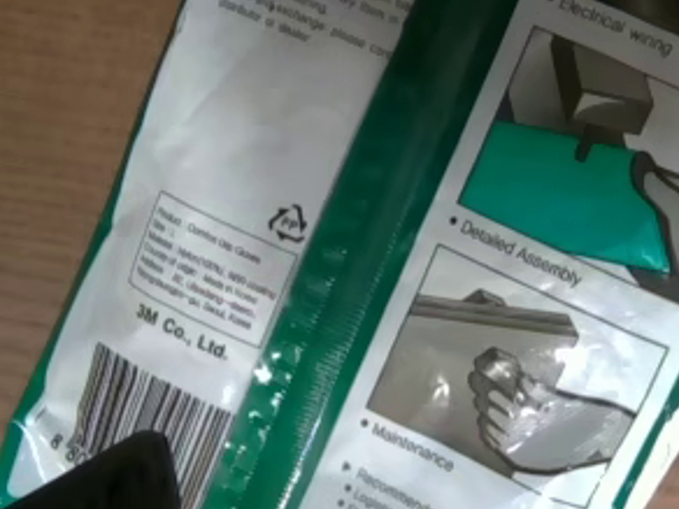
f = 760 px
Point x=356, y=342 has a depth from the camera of 15.5 cm.
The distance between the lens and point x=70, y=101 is 18.7 cm.
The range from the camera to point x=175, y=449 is 17.1 cm.
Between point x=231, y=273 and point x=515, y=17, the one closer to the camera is point x=515, y=17.
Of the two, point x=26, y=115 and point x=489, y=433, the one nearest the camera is point x=489, y=433.
